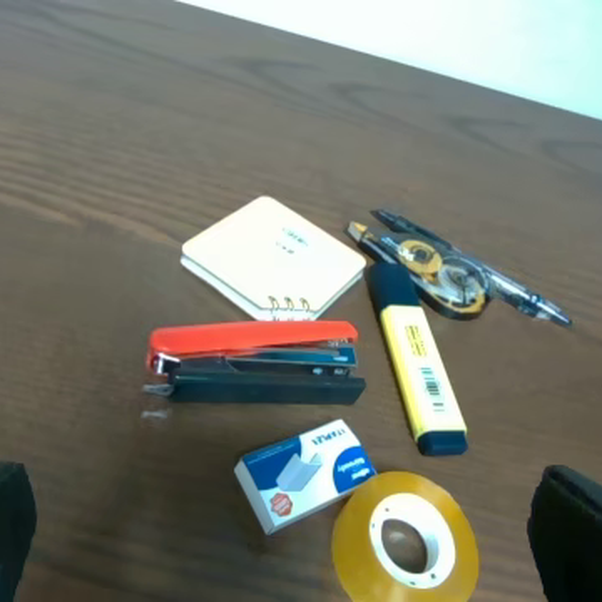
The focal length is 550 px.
**Question:** With the camera turning leftward, would whatever is at the centre of the current view leave the shot earlier or later than the tape roll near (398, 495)?
**Answer:** Later.

**Question:** From the camera's view, which way would the tape roll have to be slid to move it toward the gripper, left or right?
**Answer:** Left.

